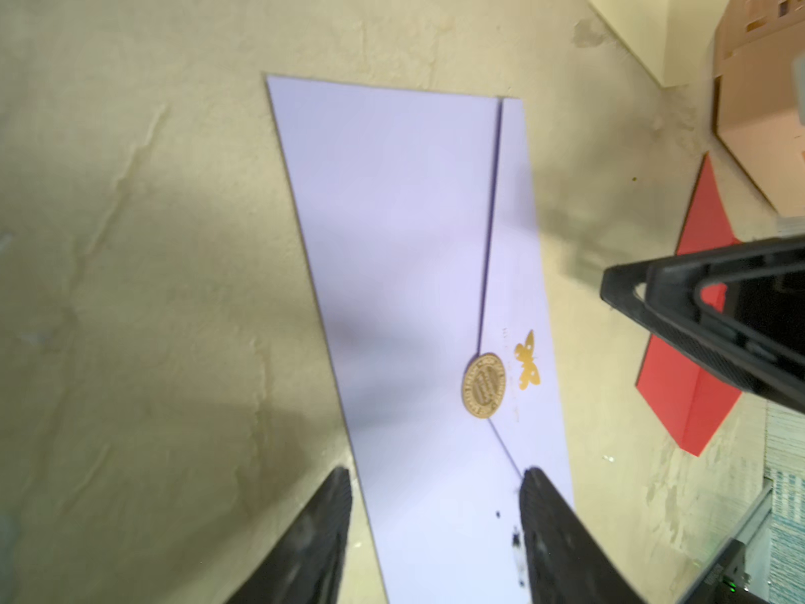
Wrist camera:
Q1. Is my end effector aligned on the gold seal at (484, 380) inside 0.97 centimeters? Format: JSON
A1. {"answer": false}

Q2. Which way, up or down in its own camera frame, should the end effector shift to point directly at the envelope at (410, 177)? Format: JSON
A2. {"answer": "up"}

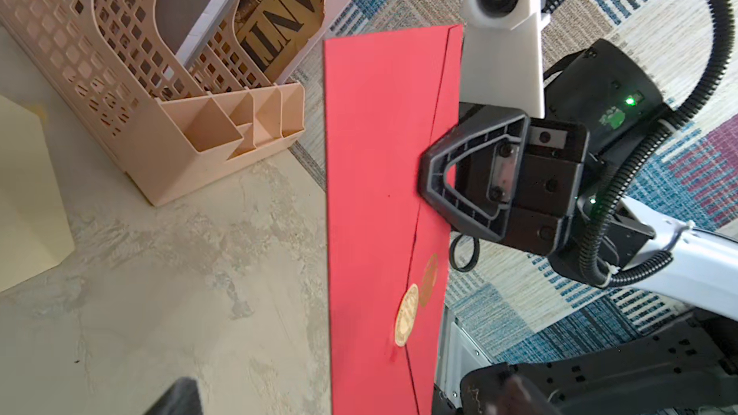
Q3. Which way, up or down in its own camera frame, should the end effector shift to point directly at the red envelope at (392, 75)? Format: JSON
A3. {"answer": "up"}

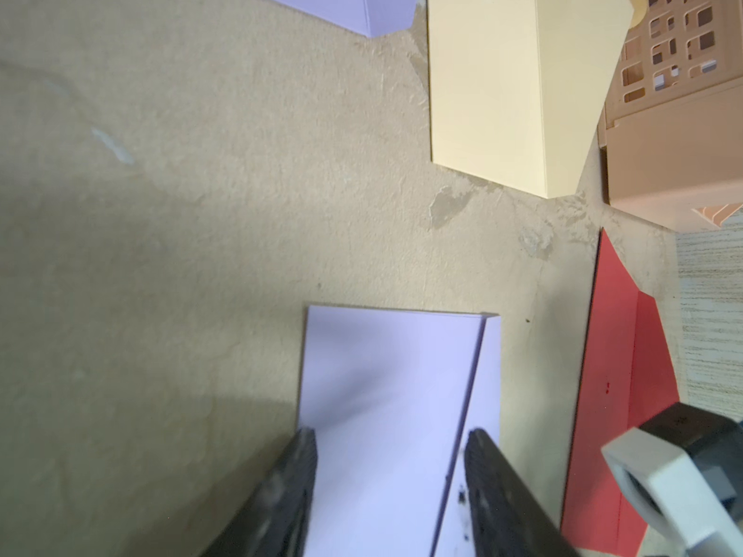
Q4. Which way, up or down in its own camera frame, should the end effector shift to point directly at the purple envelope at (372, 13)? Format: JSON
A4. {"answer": "up"}

